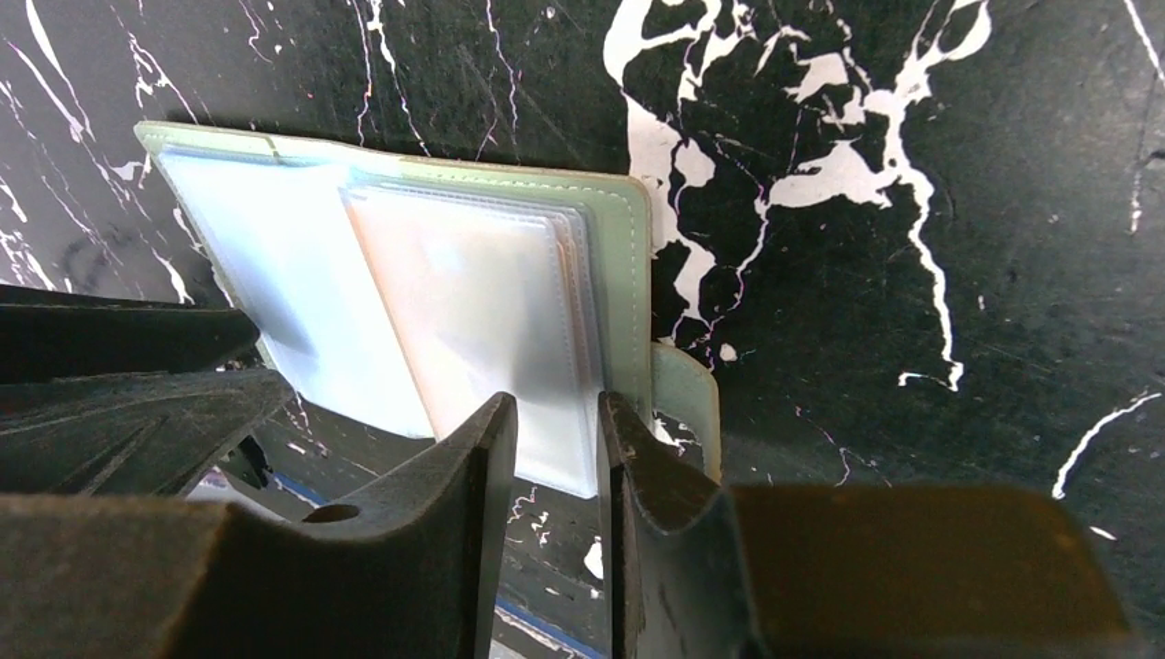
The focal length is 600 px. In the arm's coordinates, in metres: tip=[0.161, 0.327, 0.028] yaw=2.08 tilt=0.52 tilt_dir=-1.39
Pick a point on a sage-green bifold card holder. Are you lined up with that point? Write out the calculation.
Sage-green bifold card holder: at (438, 280)
Spot straight below the gripper: (568, 385)
Error right in the picture: about -0.037 m
Error up in the picture: about 0.022 m
Picture right, in the arm's axes = (cos(yaw), sin(yaw)) = (cos(2.08), sin(2.08)) = (-0.487, 0.873)
Picture up, in the arm's axes = (-sin(yaw), cos(yaw)) = (-0.873, -0.487)
Move = error right * picture right + error up * picture up = -0.037 * (-0.487, 0.873) + 0.022 * (-0.873, -0.487) = (-0.001, -0.043) m
Goal = tip + move = (0.161, 0.327) + (-0.001, -0.043) = (0.160, 0.284) m
Distance to move = sqrt((-0.001)^2 + (-0.043)^2) = 0.043 m
Lined up (within 0.02 m)? 0.043 >= 0.02, so no
